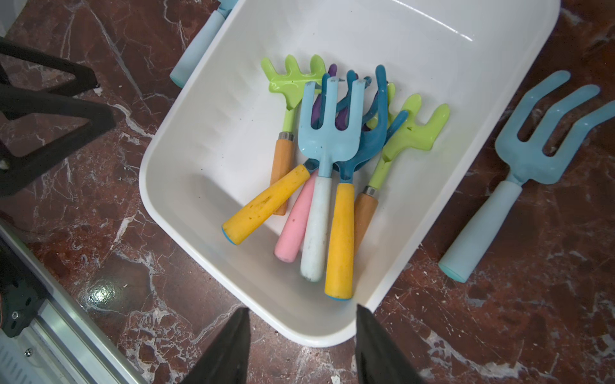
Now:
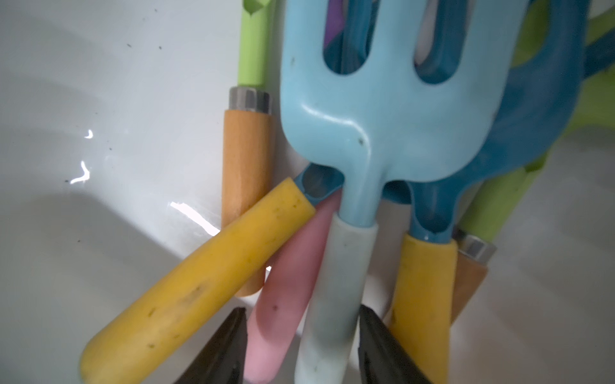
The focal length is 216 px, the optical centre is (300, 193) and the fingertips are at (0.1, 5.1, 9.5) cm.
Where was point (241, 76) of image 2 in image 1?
[283, 129]
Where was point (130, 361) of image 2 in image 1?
[242, 224]
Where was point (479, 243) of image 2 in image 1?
[373, 189]
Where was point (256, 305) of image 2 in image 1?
[286, 221]
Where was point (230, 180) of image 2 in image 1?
[276, 164]
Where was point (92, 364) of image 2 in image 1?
[228, 225]
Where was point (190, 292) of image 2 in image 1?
[265, 198]
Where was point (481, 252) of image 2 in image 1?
[374, 193]
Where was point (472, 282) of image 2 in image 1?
[373, 206]
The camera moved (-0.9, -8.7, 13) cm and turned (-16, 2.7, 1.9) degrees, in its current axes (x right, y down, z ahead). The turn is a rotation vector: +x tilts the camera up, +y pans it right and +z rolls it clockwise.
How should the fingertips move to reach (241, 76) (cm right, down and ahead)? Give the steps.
In image 1: (283, 129)
Lens distortion: small, but non-square pixels can throw off triangulation
Depth ~ 8.9 cm
Right of the camera ~ -2.5 cm
Down from the camera ~ -4.5 cm
From the fingertips = (right, down, depth) - fingertips = (-2.5, -4.5, 8.9) - (0.1, 5.1, 9.5) = (-2.6, -9.6, -0.6) cm
Between the fingers? no
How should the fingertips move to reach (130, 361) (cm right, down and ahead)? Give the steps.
In image 1: (242, 224)
Lens distortion: small
Without the rotation = (242, 224) rotated by (16, -2.7, -1.9) degrees = (231, 165)
Disparity in y = 165 - 361 = -196 px
Pixels from centre = 165 - 193 = -28 px
Depth = (focal length * move down - pixels from centre * move ahead) / disparity = (216 * (-8.7) - (-28) * 13) / (-196) = (-1879.2 - (-364)) / (-196) = -1515.2 / (-196) = 7.7 cm
Right of the camera ~ -6.1 cm
Down from the camera ~ 5.7 cm
From the fingertips = (right, down, depth) - fingertips = (-6.1, 5.7, 7.7) - (0.1, 5.1, 9.5) = (-6.2, 0.6, -1.8) cm
Between the fingers? no
